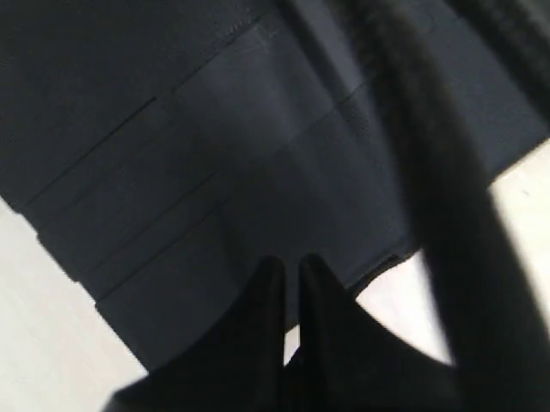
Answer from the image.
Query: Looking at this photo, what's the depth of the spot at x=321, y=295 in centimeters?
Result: 9.1
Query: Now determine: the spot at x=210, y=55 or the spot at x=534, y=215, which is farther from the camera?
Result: spot at x=534, y=215
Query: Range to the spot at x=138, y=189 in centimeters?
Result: 17.0
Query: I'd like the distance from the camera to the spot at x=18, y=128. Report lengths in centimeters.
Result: 16.9
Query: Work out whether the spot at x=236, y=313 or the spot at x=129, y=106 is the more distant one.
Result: spot at x=129, y=106
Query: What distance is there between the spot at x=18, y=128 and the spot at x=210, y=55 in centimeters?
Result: 8.2
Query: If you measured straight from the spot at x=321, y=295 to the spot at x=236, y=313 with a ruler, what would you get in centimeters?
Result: 1.9
